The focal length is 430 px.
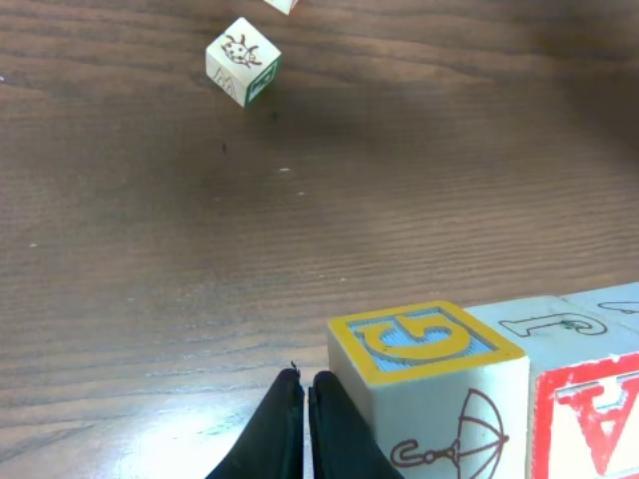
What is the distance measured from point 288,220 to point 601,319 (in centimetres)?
17.9

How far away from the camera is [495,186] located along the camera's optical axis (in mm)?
300

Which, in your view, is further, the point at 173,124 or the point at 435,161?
the point at 435,161

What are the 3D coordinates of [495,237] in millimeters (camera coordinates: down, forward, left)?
(-1, 295, -119)

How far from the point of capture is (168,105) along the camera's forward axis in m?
0.253

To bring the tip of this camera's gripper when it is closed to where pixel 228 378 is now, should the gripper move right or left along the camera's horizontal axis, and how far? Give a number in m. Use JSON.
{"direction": "left", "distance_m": 0.048}

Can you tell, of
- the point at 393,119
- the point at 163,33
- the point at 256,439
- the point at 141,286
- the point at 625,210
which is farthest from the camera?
the point at 625,210

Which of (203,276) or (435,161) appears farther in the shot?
(435,161)

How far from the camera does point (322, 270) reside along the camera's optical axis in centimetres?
26.2

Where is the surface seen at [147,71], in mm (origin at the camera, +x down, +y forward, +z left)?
(-100, 253, 102)

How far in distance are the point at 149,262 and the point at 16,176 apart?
0.278 ft

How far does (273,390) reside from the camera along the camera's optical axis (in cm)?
8.1

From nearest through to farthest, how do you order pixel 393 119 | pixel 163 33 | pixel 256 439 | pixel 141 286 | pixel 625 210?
pixel 256 439, pixel 141 286, pixel 163 33, pixel 393 119, pixel 625 210

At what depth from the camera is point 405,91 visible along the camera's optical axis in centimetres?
29.3

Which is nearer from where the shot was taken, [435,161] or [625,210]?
[435,161]

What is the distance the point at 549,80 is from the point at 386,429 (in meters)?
0.330

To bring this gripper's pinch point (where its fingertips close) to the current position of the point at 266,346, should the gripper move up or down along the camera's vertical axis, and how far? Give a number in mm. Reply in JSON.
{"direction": "down", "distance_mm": 28}

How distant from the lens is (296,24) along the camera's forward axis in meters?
0.281

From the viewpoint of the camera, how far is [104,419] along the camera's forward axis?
0.732 ft

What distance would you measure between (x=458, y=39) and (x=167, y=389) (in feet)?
0.986

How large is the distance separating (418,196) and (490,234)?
5.7cm

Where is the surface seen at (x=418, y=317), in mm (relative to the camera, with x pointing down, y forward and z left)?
(19, 106, -24)

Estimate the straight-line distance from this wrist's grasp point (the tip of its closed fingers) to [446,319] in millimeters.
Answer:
38

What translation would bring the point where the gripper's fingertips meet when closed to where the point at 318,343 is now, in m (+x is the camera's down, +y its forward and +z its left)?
(0.028, 0.161, -0.003)

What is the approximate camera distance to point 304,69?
277 millimetres

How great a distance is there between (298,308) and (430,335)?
0.164m

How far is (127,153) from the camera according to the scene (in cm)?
24.4
